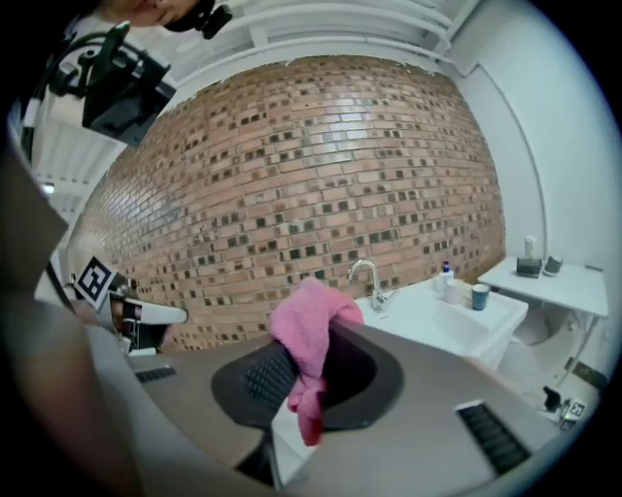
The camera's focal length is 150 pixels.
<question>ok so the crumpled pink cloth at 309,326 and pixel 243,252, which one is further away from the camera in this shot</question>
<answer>pixel 243,252</answer>
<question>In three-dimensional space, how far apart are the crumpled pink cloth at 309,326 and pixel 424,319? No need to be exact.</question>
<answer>about 71 centimetres</answer>
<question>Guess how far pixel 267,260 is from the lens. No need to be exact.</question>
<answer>about 70 centimetres</answer>
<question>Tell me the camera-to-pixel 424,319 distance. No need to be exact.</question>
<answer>about 51 centimetres</answer>
